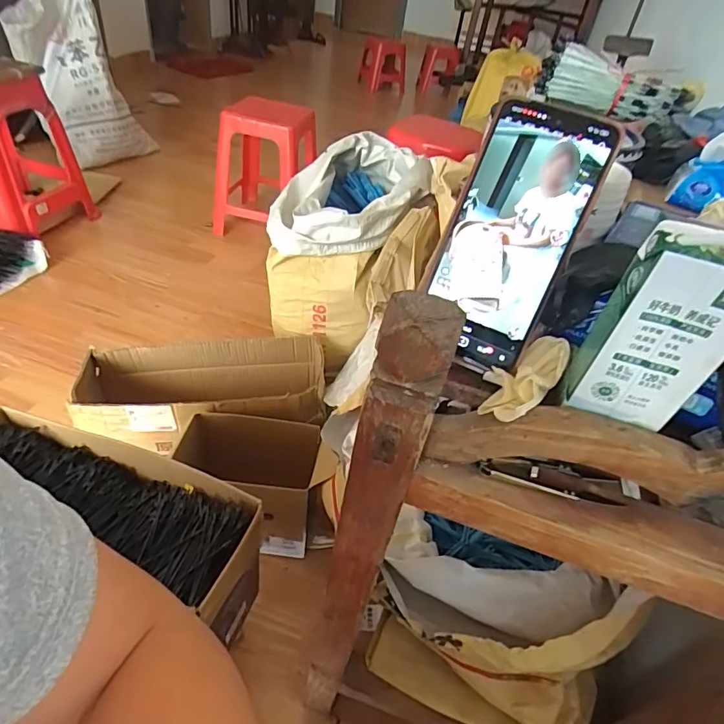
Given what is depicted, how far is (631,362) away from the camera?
26.2 cm

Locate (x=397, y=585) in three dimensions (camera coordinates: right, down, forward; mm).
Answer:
(36, 229, 493)

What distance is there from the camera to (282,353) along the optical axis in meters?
1.12

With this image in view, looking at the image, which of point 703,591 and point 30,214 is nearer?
point 703,591

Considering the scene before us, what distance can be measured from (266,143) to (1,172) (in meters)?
0.98

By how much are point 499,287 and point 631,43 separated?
4.893 ft

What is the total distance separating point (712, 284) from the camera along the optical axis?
220 millimetres

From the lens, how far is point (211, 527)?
54.1cm

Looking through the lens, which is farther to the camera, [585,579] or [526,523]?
[585,579]

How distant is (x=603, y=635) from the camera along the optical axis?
1.451 feet

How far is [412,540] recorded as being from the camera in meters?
0.53

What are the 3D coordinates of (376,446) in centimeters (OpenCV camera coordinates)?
(1.0, 5.6, 31.9)

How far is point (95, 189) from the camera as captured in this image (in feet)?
7.64

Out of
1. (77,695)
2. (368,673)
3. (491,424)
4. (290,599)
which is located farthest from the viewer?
(290,599)

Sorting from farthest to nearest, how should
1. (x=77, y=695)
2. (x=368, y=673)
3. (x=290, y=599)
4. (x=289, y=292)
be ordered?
(x=289, y=292), (x=290, y=599), (x=368, y=673), (x=77, y=695)

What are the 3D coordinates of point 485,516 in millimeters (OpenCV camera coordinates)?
(84, 106, 329)

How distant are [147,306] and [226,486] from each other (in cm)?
115.1

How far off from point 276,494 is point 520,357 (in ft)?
1.94

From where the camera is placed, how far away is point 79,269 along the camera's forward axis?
170.4 cm

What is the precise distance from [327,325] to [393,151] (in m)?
0.49

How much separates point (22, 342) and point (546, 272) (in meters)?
1.54

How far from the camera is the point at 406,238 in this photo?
3.316 feet

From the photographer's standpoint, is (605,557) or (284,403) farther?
(284,403)
